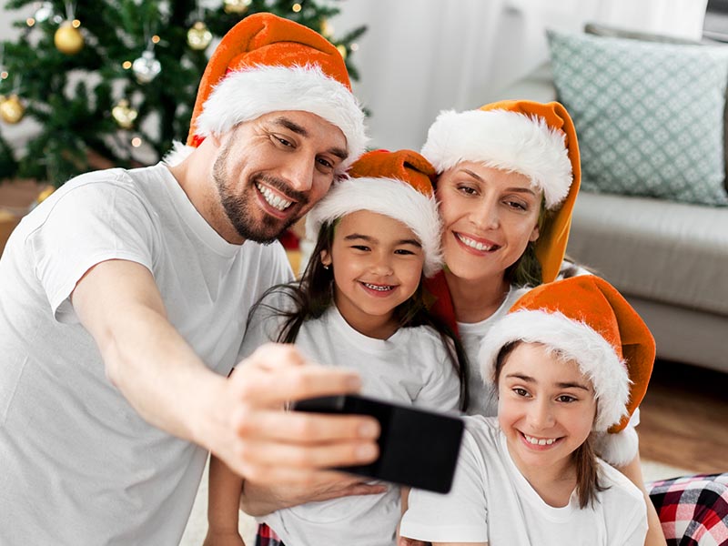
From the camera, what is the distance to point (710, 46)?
3.20 meters

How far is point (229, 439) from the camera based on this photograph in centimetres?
67

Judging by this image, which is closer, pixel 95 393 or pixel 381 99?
pixel 95 393

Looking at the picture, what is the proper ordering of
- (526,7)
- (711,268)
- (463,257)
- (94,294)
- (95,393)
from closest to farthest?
(94,294) → (95,393) → (463,257) → (711,268) → (526,7)

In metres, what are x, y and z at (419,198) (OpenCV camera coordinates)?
(0.10, -0.13, 1.51)

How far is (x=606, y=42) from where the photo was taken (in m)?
3.05

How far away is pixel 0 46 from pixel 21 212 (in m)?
0.70

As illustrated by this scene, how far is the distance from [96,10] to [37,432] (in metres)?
1.92

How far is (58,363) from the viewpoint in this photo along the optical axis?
4.14 ft

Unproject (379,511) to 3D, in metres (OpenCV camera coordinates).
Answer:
(0.03, 0.41, 1.46)

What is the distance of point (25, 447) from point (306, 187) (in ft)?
1.90

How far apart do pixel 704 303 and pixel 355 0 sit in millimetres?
2319

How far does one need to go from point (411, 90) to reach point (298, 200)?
2.94 meters

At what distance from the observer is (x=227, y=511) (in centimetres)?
149

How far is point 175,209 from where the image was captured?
1387 millimetres

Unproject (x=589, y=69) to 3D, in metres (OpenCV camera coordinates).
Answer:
(0.79, -0.72, 3.00)

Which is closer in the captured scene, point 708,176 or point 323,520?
point 323,520

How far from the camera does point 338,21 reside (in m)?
4.18

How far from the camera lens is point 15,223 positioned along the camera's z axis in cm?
321

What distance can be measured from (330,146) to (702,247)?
1.63m

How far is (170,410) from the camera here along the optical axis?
29.8 inches

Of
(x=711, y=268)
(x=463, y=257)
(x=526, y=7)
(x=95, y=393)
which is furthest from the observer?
(x=526, y=7)

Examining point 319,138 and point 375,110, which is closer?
point 319,138
